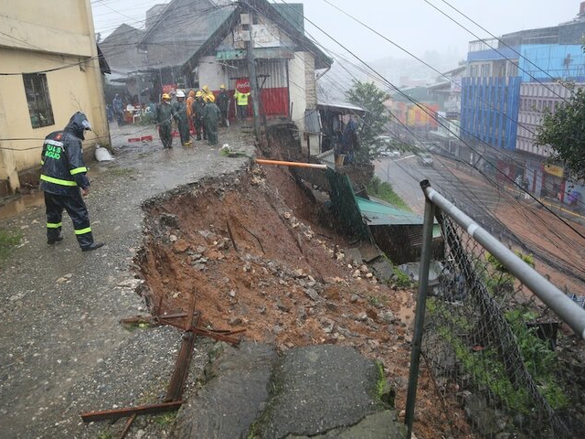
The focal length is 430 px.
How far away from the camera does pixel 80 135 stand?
526 cm

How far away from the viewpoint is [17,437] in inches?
106

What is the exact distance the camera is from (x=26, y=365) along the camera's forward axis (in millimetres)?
3371

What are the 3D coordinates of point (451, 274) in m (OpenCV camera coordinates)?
(0.87, 0.30, 2.35)

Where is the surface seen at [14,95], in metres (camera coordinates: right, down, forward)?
(-5.34, -2.38, 8.45)

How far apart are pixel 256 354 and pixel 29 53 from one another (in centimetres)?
874

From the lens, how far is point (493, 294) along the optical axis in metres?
2.49

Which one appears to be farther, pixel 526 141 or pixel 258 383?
pixel 526 141

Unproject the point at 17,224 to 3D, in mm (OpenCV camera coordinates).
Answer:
(-3999, 73, 6412)

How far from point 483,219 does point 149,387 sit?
18.1m

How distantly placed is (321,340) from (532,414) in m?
2.12

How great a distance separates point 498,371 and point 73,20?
38.8 ft

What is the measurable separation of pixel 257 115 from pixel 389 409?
11.2 meters

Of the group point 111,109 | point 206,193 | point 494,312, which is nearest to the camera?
point 494,312

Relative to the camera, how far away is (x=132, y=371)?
3.20 m

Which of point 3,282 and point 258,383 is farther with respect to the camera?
point 3,282

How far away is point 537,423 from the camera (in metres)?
2.73

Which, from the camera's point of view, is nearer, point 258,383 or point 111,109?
point 258,383

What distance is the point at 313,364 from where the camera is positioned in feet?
9.94

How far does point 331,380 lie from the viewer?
2856 mm

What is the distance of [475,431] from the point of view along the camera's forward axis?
2743mm

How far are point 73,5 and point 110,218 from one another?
23.3ft

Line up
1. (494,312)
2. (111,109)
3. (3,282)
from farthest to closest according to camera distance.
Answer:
(111,109) → (3,282) → (494,312)
